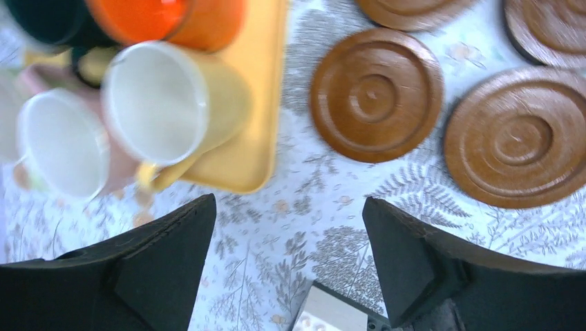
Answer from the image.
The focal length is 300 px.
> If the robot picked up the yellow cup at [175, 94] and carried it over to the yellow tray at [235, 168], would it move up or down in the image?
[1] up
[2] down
[2]
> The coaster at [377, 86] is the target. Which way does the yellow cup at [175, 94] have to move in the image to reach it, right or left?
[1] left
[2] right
[2]
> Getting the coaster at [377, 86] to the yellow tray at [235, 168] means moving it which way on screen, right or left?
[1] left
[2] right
[1]
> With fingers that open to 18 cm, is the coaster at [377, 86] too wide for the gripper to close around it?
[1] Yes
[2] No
[2]
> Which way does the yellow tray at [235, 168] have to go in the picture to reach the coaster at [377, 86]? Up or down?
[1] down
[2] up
[2]
